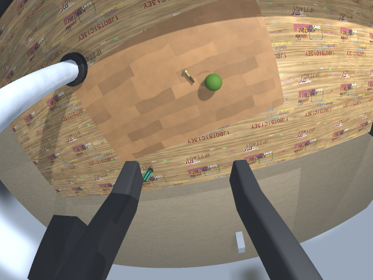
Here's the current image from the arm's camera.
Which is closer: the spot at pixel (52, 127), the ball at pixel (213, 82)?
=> The ball at pixel (213, 82)
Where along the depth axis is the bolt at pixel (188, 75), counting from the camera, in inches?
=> 14.0 in
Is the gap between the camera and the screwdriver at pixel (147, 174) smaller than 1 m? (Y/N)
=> Y
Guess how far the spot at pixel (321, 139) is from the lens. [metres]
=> 0.453 m
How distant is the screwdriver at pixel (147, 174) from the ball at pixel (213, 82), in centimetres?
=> 34.1 cm
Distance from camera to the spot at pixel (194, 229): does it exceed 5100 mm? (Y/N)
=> N
